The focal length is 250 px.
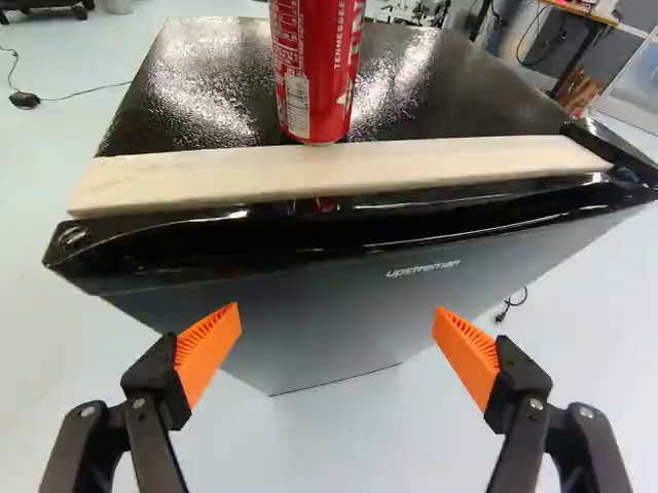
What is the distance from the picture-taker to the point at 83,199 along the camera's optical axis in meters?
0.15

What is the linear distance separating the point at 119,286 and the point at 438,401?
37.03 inches

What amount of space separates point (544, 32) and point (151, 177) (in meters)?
3.60

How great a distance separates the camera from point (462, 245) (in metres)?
0.20

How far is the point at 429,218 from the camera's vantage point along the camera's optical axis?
185mm

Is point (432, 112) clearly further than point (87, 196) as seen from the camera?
Yes

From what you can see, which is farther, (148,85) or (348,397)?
(348,397)

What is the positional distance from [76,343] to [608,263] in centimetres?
233.2

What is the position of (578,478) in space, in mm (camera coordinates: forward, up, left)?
(85, -80, -88)

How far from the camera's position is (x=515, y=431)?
93 millimetres

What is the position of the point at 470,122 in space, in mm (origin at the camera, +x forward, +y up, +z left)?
(251, 140, -136)

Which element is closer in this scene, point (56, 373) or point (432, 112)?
point (432, 112)

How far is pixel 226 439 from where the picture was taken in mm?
696

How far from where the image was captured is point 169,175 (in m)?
0.17

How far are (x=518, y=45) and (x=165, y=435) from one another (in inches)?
145.80

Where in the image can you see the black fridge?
[307, 335]

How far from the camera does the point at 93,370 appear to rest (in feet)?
2.47

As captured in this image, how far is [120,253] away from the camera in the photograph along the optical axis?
0.15m
